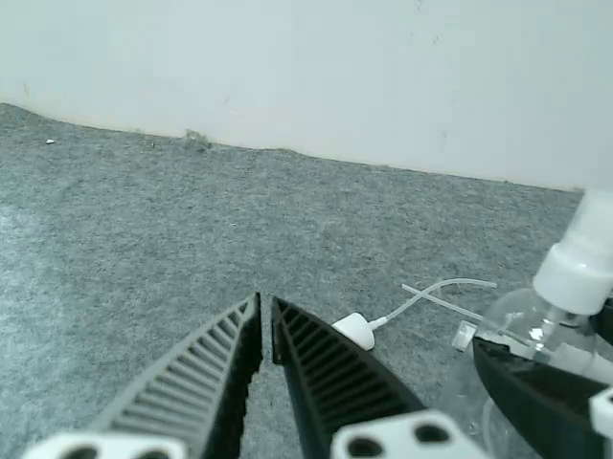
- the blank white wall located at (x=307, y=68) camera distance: 49.0 centimetres
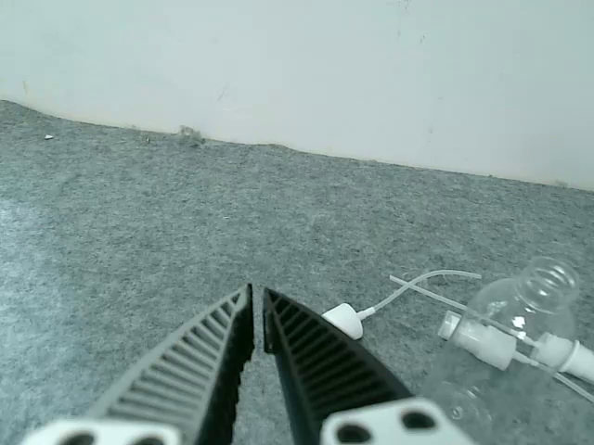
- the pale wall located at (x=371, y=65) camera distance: 47.5 centimetres
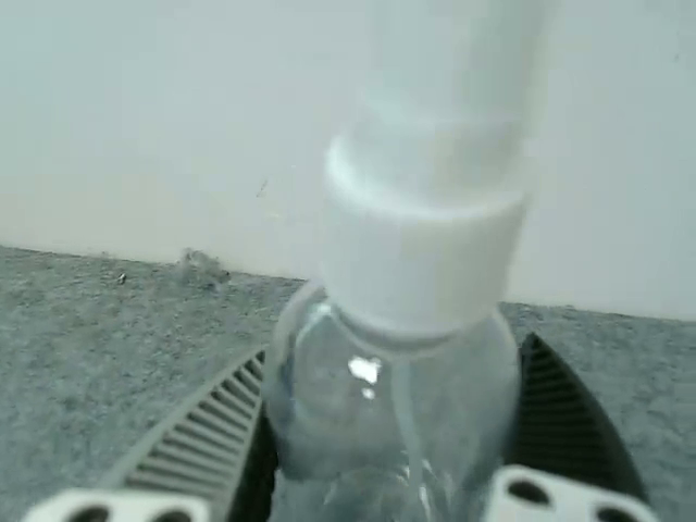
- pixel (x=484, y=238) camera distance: 17.7 centimetres
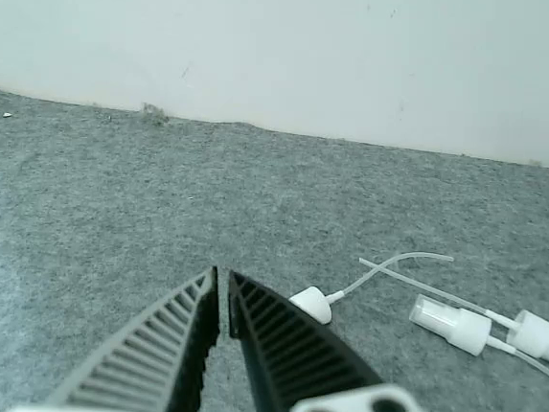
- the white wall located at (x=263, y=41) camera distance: 48.9 centimetres
